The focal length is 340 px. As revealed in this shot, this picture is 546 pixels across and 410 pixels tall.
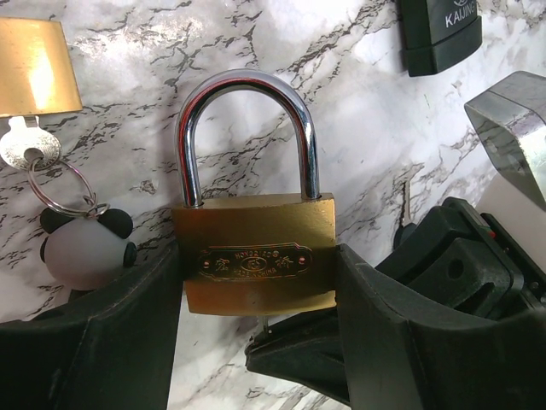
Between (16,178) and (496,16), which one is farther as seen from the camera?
(496,16)

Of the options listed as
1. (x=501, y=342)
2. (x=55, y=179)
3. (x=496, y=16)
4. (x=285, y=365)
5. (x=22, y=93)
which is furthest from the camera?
(x=496, y=16)

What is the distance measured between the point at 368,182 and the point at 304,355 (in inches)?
4.63

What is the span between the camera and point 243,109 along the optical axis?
6.07 inches

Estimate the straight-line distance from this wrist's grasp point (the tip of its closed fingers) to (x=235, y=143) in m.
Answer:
0.052

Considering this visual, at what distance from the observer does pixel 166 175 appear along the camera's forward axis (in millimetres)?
141

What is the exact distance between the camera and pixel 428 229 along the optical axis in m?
0.151

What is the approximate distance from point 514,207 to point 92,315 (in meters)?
0.160

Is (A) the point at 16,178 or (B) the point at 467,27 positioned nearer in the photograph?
(A) the point at 16,178

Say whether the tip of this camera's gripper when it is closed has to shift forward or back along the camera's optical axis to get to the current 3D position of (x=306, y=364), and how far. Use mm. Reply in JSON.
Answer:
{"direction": "forward", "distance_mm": 19}

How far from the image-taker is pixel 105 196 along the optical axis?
12.9cm

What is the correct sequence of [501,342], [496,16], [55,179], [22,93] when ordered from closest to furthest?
[501,342]
[22,93]
[55,179]
[496,16]

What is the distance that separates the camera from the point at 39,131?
10.4cm

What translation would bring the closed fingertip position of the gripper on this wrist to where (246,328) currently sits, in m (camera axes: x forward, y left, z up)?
(0.044, 0.010, -0.050)

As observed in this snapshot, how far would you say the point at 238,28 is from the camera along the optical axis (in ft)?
0.467

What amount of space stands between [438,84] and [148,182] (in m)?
0.217

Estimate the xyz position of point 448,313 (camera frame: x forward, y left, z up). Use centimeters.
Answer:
(7.3, -3.8, -2.3)

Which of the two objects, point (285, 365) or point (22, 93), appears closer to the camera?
point (22, 93)

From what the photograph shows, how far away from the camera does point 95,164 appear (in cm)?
12.4

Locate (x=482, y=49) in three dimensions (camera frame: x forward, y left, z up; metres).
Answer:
(0.266, -0.167, 0.128)

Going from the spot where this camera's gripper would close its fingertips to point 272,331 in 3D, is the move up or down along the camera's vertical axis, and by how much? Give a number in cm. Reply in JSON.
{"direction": "down", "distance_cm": 4.5}

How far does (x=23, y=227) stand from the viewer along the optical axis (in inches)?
4.54

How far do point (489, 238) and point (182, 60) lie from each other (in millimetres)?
144

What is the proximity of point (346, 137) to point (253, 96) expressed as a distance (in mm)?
69

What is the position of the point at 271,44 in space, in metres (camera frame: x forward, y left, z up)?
(0.154, 0.002, 0.076)

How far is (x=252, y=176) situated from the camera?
16.7 centimetres

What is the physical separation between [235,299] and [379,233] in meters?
0.142
